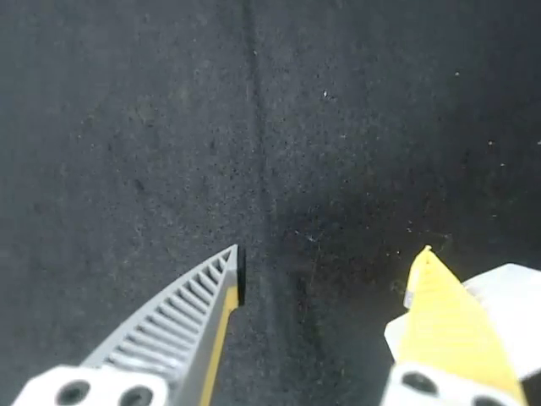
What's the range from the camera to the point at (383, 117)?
About 132 mm

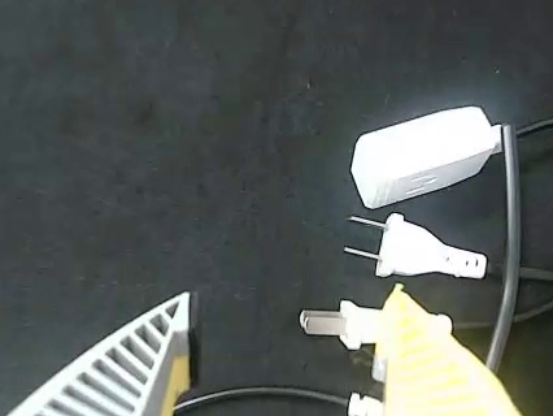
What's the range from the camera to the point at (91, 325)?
About 230 mm

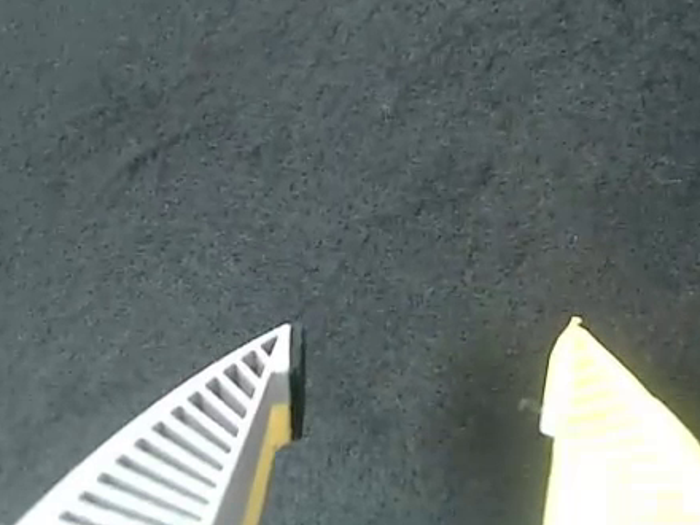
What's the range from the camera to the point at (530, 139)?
About 171 mm

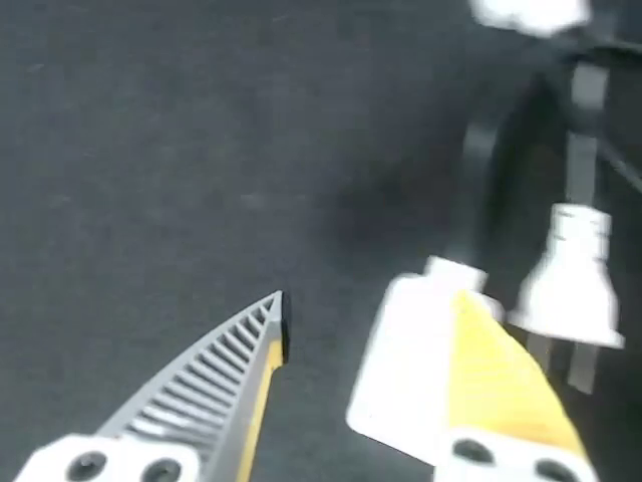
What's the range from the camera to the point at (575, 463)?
About 67 mm

